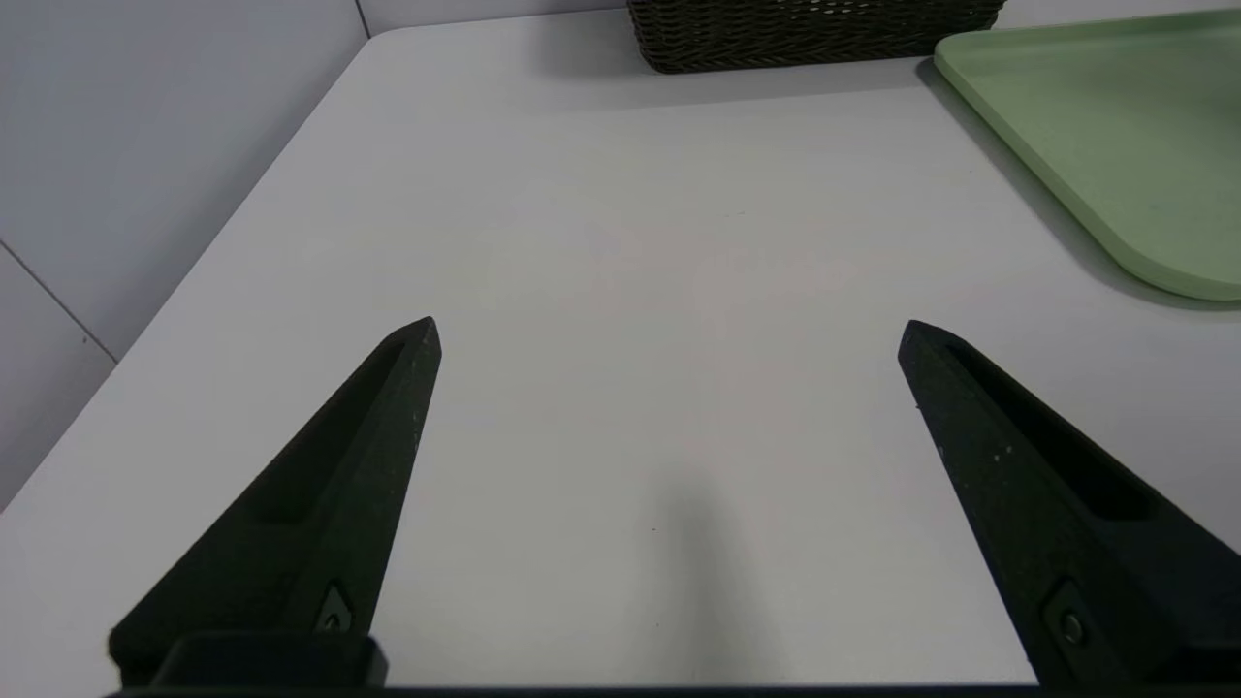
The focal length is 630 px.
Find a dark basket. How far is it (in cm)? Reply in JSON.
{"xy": [700, 35], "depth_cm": 41.8}
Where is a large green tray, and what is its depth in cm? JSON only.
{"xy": [1105, 95], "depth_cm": 36.0}
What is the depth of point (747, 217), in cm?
31.1
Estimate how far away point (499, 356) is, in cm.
25.8
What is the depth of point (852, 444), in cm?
21.2
